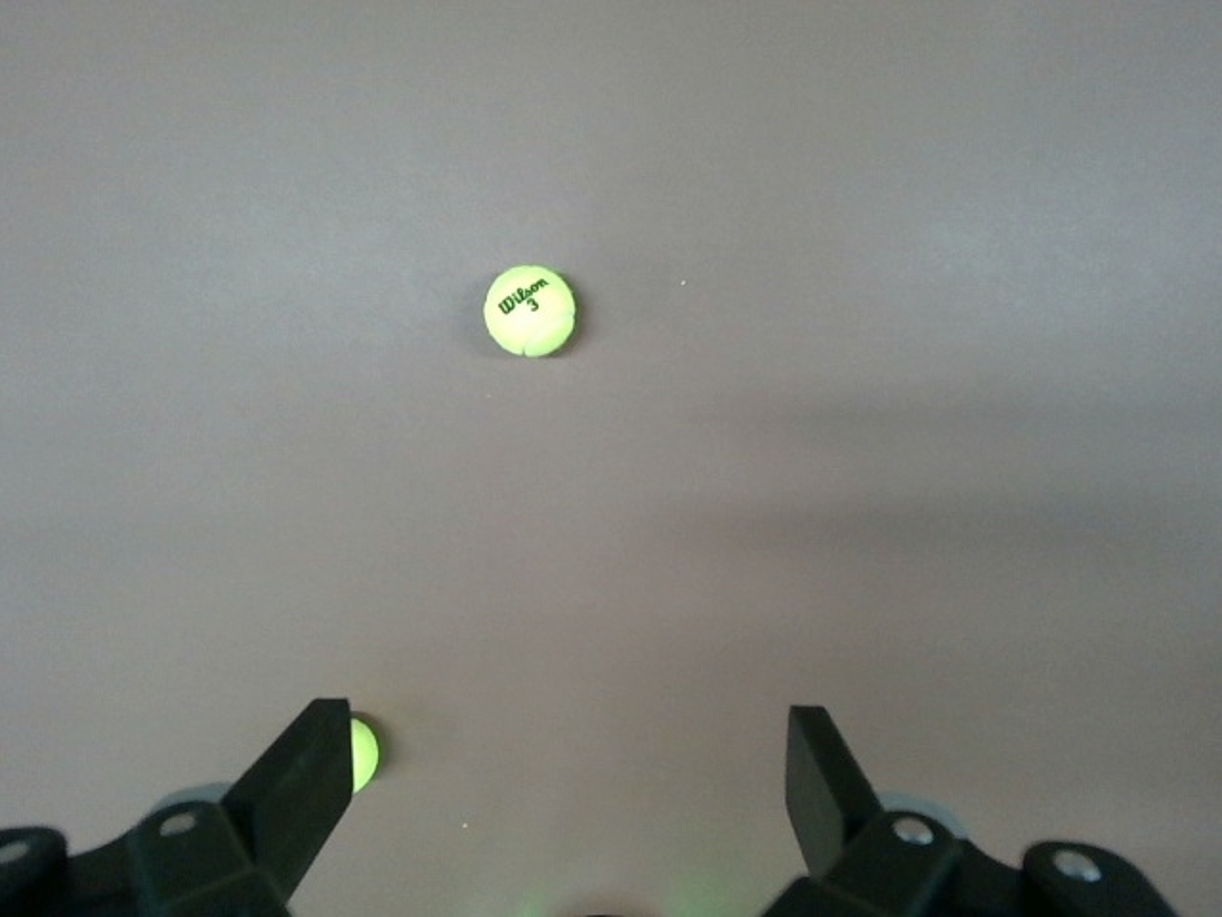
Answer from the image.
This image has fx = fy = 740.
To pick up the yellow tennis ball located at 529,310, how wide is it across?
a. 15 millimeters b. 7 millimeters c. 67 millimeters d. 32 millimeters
c. 67 millimeters
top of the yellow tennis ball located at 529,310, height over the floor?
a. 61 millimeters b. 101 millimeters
a. 61 millimeters
